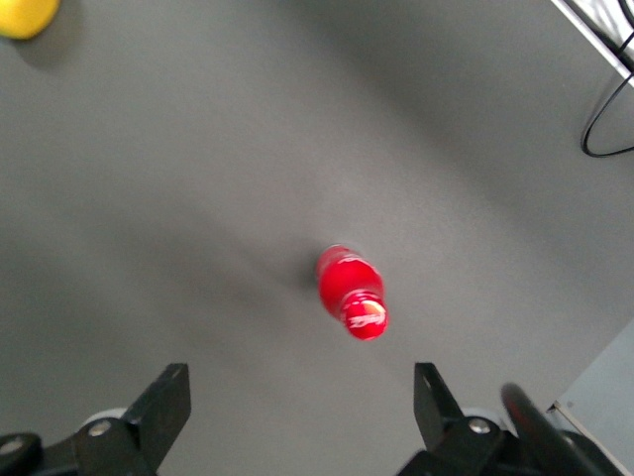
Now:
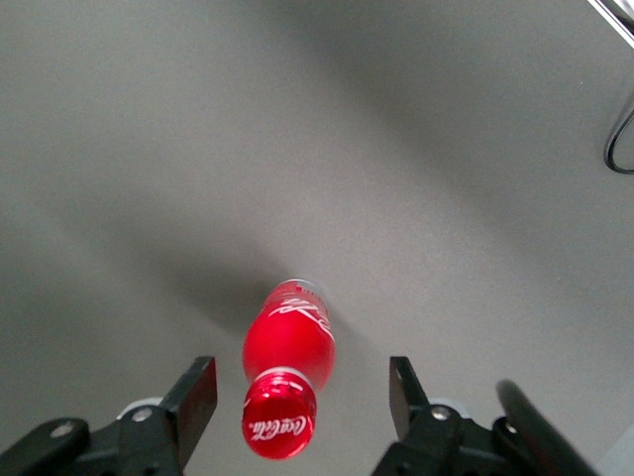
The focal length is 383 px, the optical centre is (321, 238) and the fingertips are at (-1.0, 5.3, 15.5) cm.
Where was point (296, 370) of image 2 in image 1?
[367, 289]
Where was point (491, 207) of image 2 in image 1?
[492, 186]
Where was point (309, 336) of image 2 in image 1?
[368, 272]
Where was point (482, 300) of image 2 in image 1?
[485, 259]
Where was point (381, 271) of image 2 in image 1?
[406, 236]
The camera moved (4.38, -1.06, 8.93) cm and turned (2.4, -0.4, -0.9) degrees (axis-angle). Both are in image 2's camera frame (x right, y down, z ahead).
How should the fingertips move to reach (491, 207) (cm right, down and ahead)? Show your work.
In image 1: (492, 186)
Lens distortion: small
Without the rotation = (492, 186) rotated by (-2.4, 0.4, 0.9) degrees = (495, 205)
Shift in x = 495 - 491 = 4 px, too small to triangulate
Depth by eye ≈ 33.1 cm
Right of the camera = (x - centre x) × depth / focal length = (491 - 321) × 33.1 / 383 = 14.7 cm
Down from the camera = (y - centre y) × depth / focal length = (207 - 238) × 33.1 / 383 = -2.7 cm
From the fingertips = (right, down, depth) - fingertips = (14.7, -2.7, 33.1) - (-1.0, 5.3, 15.5) = (15.7, -8.0, 17.6) cm
Would closing now pinch that exact spot? no
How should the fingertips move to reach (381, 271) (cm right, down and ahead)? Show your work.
In image 1: (406, 236)
Lens distortion: small
Without the rotation = (406, 236) rotated by (-2.4, 0.4, 0.9) degrees = (409, 253)
Shift in x = 409 - 381 = 28 px
Pixels from centre = 409 - 321 = 88 px
Depth = (focal length × move right - pixels from centre × move ahead) / shift = (383 × 4.38 - 88 × 8.93) / 28 = (1677.54 - 785.84) / 28 = 891.7 / 28 = 31.8 cm
Right of the camera = (x - centre x) × depth / focal length = (381 - 321) × 31.8 / 383 = 5.0 cm
Down from the camera = (y - centre y) × depth / focal length = (271 - 238) × 31.8 / 383 = 2.7 cm
From the fingertips = (right, down, depth) - fingertips = (5.0, 2.7, 31.8) - (-1.0, 5.3, 15.5) = (6.0, -2.6, 16.3) cm
Would closing now pinch that exact spot? no
